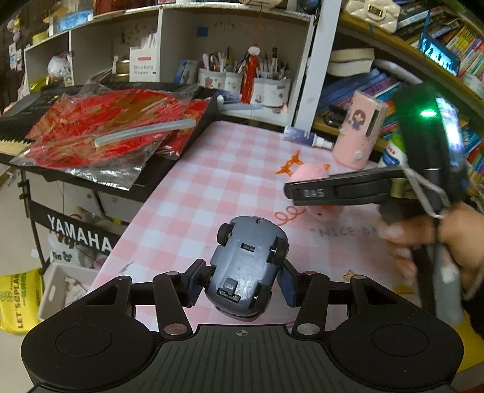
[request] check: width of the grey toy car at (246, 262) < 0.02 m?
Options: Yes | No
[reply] No
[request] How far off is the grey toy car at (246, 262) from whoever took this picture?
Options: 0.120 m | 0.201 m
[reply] 0.120 m
